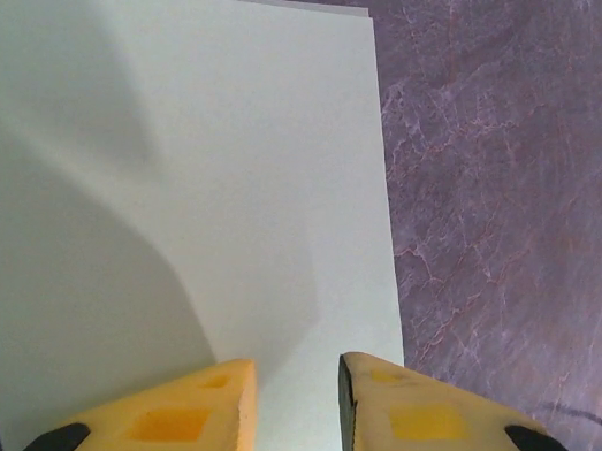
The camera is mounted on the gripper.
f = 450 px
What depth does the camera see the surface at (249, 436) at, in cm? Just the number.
8.7
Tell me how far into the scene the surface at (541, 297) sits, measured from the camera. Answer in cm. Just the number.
21.1
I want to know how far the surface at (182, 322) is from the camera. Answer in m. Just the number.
0.088
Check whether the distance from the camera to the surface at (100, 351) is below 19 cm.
Yes
